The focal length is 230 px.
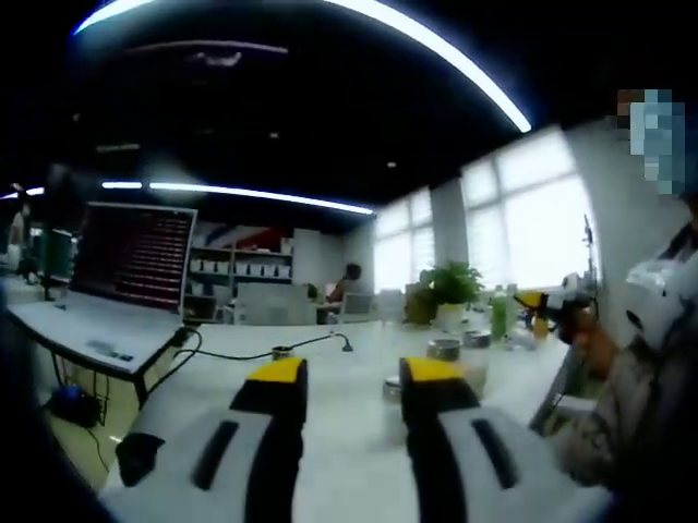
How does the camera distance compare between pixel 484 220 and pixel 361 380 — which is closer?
pixel 361 380

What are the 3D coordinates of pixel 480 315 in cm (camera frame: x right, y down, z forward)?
(91.6, 42.3, 144.8)

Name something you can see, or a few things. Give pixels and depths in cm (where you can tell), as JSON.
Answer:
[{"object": "open laptop", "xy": [132, 262]}, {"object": "green bottle", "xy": [500, 314], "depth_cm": 69.2}, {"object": "white table", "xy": [327, 458]}, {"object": "potted plant", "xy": [450, 289], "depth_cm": 108.8}]

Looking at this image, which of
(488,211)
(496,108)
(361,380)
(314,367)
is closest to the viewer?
(361,380)

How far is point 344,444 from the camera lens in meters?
0.22

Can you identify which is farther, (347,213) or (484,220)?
(347,213)

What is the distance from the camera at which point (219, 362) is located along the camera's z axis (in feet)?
1.54

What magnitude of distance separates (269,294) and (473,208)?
2.72 metres

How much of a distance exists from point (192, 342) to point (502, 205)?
10.181 feet

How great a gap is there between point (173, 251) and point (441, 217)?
3473 mm

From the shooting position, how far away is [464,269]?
1.11 meters

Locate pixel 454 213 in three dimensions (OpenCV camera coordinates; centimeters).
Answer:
(146.0, -66.1, 309.1)

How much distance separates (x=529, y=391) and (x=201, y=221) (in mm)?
6152

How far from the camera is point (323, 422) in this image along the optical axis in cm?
27.3

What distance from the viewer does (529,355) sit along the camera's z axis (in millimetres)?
456

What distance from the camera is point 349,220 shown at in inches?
229.18

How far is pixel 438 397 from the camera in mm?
76

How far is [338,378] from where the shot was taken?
46.1cm
